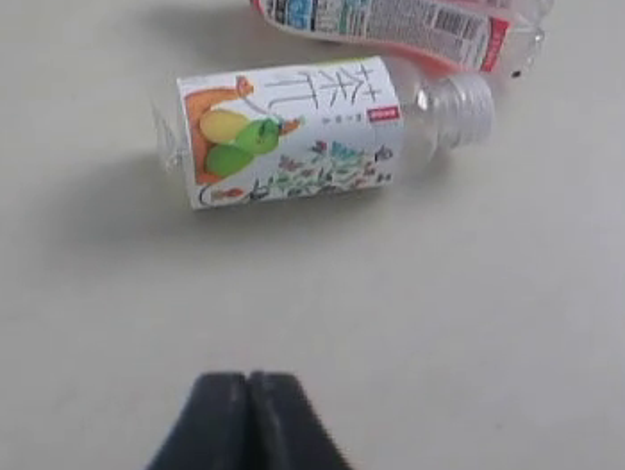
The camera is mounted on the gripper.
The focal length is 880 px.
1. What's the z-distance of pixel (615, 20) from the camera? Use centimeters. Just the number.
59.8
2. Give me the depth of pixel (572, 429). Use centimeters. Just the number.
42.8
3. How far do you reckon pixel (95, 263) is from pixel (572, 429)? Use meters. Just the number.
0.248
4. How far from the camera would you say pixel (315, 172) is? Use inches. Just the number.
18.1
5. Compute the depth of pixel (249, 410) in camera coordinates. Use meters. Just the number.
0.103
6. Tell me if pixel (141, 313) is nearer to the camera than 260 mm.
No
